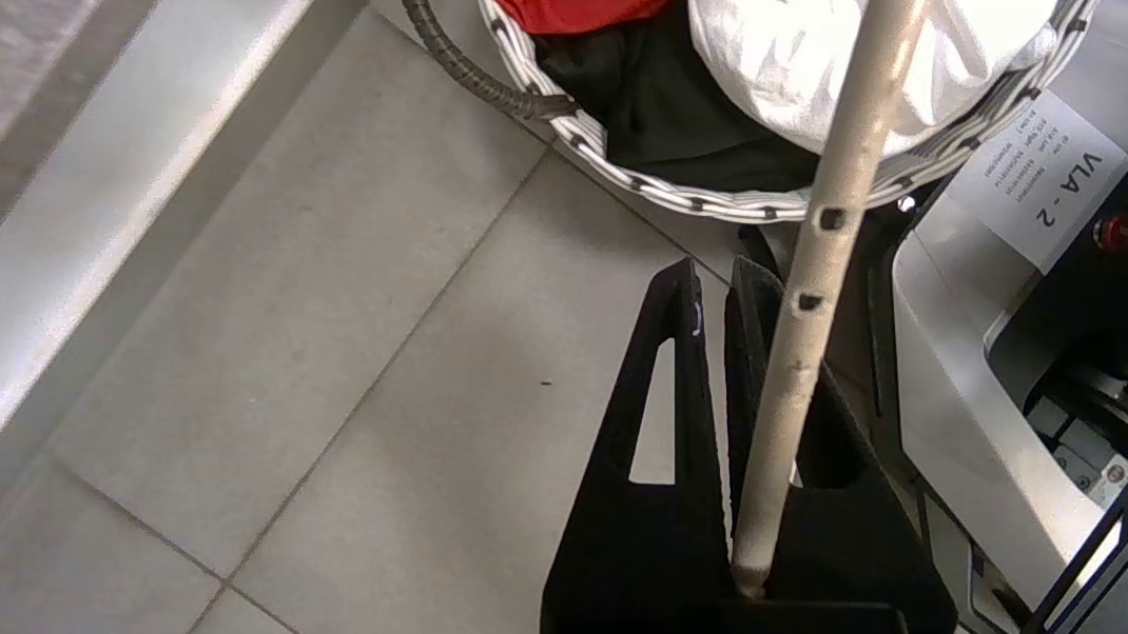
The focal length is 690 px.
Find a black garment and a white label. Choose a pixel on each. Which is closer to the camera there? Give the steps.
Black garment: pixel (629, 67), depth ≈ 40.8 cm
White label: pixel (1036, 178), depth ≈ 47.8 cm
Compare the depths: 40.8 < 47.8
Answer: black garment
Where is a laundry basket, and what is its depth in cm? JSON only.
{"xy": [530, 99], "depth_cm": 38.0}
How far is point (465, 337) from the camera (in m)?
0.737
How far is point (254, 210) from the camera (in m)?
0.716
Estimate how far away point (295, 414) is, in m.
0.740
